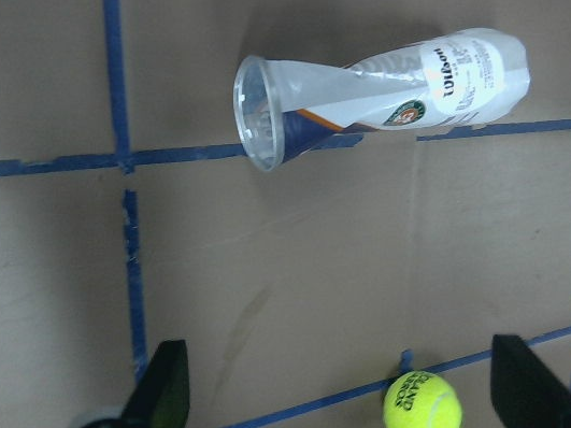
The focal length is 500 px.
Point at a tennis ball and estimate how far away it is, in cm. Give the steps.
Position in the image: (420, 401)
Edge pixels: (385, 400), (457, 400)
Size in the image = 457 - 385 = 72 px
Real size: about 6.3 cm
Distance from the camera = focal length * real size / size in the image = 500 * 6.3 / 72 = 43.8 cm
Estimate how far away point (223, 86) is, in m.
0.355
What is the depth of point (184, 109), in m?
0.348
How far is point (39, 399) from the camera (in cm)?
35.4
